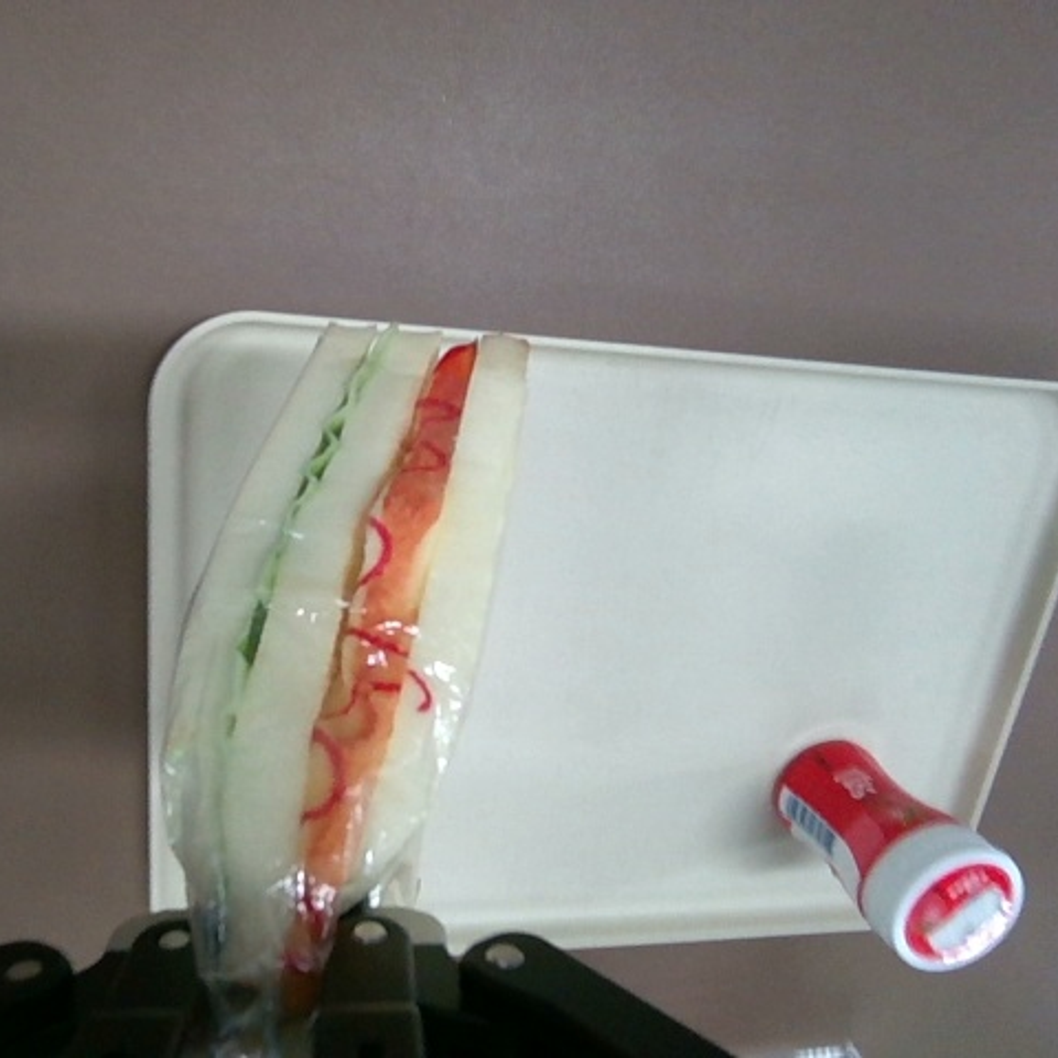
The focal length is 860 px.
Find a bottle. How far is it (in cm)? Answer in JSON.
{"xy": [895, 854], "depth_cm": 33.1}
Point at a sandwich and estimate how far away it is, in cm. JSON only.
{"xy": [360, 640], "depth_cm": 13.0}
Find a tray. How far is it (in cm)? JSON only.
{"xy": [710, 596], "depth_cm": 35.4}
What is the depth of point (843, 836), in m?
0.35
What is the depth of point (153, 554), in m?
0.31
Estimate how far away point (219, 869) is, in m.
0.12
